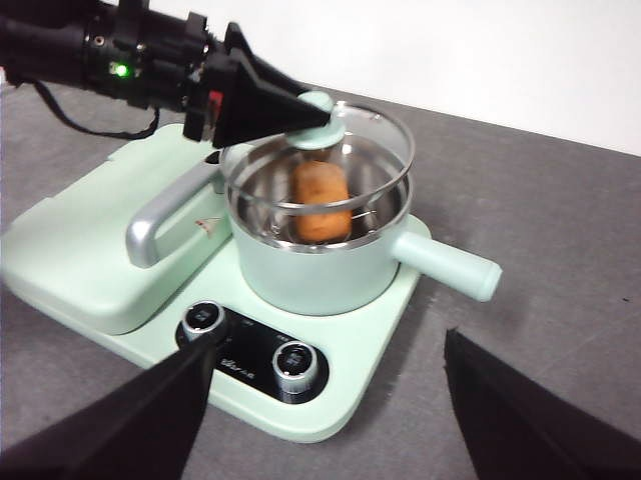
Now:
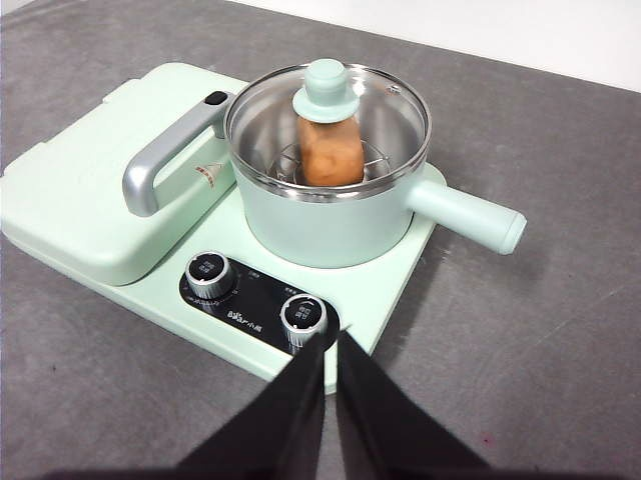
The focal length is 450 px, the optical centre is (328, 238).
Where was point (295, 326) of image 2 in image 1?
[287, 373]
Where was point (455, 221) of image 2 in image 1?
[436, 270]
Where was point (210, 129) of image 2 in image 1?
[210, 186]
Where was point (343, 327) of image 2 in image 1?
[332, 374]
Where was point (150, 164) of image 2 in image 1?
[153, 217]
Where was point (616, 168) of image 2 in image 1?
[590, 220]
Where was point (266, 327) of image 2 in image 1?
[259, 374]
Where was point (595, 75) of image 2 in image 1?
[568, 134]
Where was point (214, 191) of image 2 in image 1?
[212, 243]
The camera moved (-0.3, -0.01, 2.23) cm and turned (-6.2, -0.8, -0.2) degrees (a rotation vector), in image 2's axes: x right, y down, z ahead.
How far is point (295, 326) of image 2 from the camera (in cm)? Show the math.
In image 1: (287, 373)
Lens distortion: small
With the camera's turn undone = (287, 373) rotated by (6.2, 0.8, 0.2) degrees = (294, 321)
Shift in y = 321 − 326 = -5 px, too small to triangulate
Depth ≈ 31.2 cm
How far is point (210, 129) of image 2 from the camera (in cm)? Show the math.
In image 1: (210, 186)
Lens distortion: small
With the camera's turn undone = (210, 186) rotated by (6.2, 0.8, 0.2) degrees = (215, 136)
Shift in y = 136 − 129 = 7 px, too small to triangulate
Depth ≈ 41.5 cm
